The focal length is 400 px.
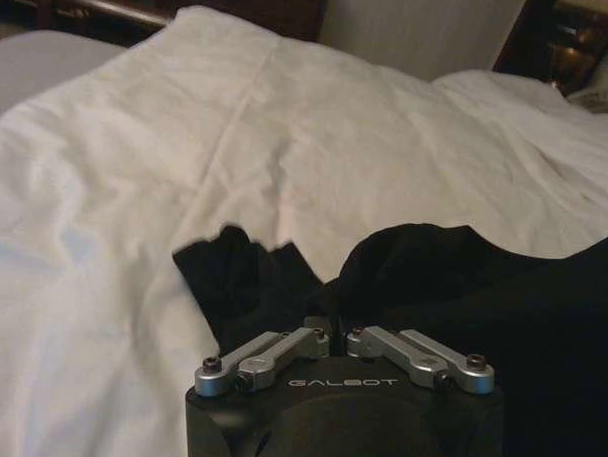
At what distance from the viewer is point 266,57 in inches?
41.18

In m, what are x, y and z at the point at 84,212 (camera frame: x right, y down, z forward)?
(-0.210, -0.015, 0.380)

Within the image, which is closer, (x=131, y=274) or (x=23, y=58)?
(x=131, y=274)

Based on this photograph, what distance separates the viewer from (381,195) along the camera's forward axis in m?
0.590

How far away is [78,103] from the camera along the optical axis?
0.572m

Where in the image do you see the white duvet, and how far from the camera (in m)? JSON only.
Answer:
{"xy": [237, 146], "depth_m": 0.564}

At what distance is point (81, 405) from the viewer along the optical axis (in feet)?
0.797

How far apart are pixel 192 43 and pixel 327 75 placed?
0.363 metres

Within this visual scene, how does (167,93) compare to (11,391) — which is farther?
(167,93)

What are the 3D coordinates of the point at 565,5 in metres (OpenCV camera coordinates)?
(1.358, -1.159, 2.033)

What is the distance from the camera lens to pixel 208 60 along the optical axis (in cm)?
91.6

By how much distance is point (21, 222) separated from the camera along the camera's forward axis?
1.159ft

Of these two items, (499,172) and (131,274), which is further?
(499,172)

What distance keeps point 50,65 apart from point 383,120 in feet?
3.166

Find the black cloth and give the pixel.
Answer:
(428,277)

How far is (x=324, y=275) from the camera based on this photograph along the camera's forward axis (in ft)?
1.302

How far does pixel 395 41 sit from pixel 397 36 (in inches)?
1.55

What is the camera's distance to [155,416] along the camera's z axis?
0.247 metres

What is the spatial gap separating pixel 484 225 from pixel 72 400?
56.4 centimetres
